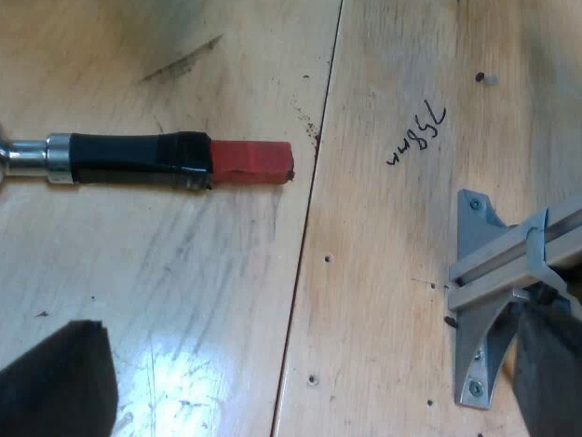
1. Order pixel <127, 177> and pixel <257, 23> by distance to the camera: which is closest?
Pixel <127, 177>, it seems.
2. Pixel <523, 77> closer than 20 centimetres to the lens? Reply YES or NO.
NO
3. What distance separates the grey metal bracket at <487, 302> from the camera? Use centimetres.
Around 31.5 centimetres.
